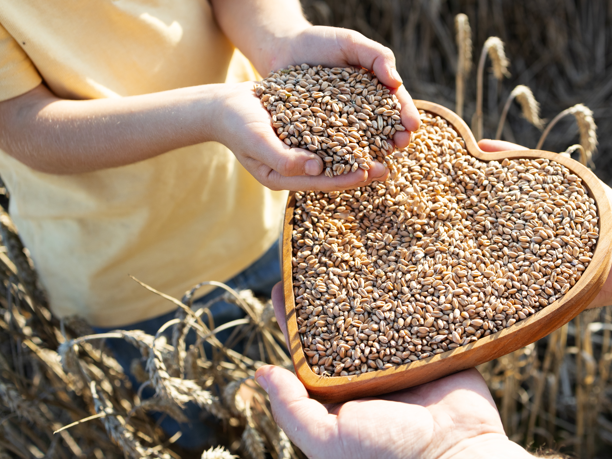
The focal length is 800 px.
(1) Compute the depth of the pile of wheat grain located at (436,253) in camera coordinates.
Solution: 56.9 centimetres.
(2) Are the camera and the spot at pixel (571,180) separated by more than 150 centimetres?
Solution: No.
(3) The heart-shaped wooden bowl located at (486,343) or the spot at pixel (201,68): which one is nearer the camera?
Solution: The heart-shaped wooden bowl located at (486,343).
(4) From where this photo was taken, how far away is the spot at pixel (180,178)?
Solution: 66.6 centimetres.
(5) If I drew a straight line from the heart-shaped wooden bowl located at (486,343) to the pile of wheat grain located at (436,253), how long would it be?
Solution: 7.6 centimetres.
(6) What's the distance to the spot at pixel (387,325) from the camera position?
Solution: 54.3 centimetres.
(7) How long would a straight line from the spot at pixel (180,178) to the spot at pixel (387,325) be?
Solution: 23.8 centimetres.
